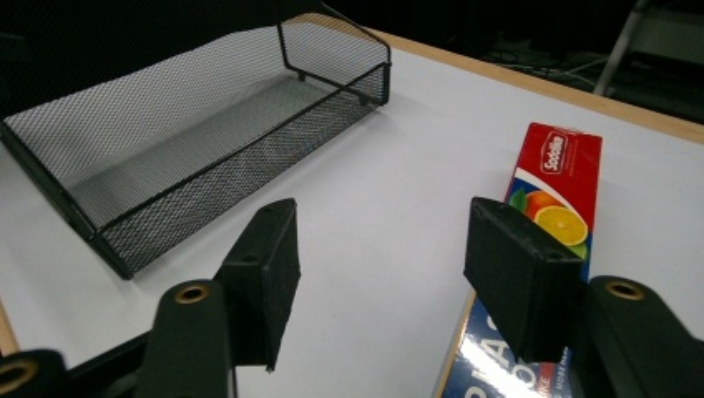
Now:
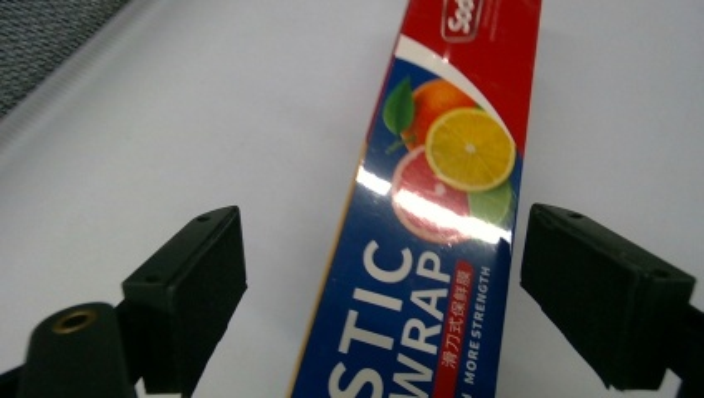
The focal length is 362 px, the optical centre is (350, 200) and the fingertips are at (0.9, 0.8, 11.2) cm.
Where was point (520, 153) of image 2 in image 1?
[590, 230]
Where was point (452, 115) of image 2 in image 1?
[549, 208]
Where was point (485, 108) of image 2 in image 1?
[568, 207]
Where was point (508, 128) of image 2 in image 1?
[582, 217]
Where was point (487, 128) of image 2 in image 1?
[570, 217]
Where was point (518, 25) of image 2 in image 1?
[587, 170]
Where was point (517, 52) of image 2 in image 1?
[586, 182]
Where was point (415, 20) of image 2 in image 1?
[525, 161]
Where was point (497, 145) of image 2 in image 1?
[576, 225]
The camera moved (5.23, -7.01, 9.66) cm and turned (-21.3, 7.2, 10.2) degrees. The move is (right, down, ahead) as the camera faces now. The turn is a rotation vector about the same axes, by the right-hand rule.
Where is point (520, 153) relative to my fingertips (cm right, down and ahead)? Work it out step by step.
In image 1: (590, 230)
Lens distortion: small
Corrected for the turn = (590, 230) rotated by (21.3, -7.2, -10.2) degrees = (530, 56)
Disparity in y = 56 - 153 = -97 px
Pixels from centre = 56 - 200 = -144 px
Depth = (focal length · move down - pixels from centre · move ahead) / disparity = (362 · (-7.01) - (-144) · 9.66) / (-97) = (-2537.62 - (-1391.04)) / (-97) = -1146.58 / (-97) = 11.8 cm
Right of the camera = (x - centre x) · depth / focal length = (520 - 350) · 11.8 / 362 = 5.5 cm
Down from the camera = (y - centre y) · depth / focal length = (153 - 200) · 11.8 / 362 = -1.5 cm
From the fingertips = (right, down, depth) - fingertips = (5.5, -1.5, 11.8) - (0.9, 0.8, 11.2) = (4.6, -2.3, 0.6) cm
Between the fingers? no
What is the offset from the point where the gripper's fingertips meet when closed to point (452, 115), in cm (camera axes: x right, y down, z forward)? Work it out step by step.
In image 1: (549, 208)
Lens distortion: small
Corrected for the turn = (549, 208) rotated by (21.3, -7.2, -10.2) degrees = (492, 39)
Disparity in y = 39 - 115 = -76 px
Pixels from centre = 39 - 200 = -161 px
Depth = (focal length · move down - pixels from centre · move ahead) / disparity = (362 · (-7.01) - (-161) · 9.66) / (-76) = (-2537.62 - (-1555.26)) / (-76) = -982.36 / (-76) = 12.9 cm
Right of the camera = (x - centre x) · depth / focal length = (452 - 350) · 12.9 / 362 = 3.6 cm
Down from the camera = (y - centre y) · depth / focal length = (115 - 200) · 12.9 / 362 = -3.0 cm
From the fingertips = (right, down, depth) - fingertips = (3.6, -3.0, 12.9) - (0.9, 0.8, 11.2) = (2.7, -3.8, 1.7) cm
Between the fingers? no
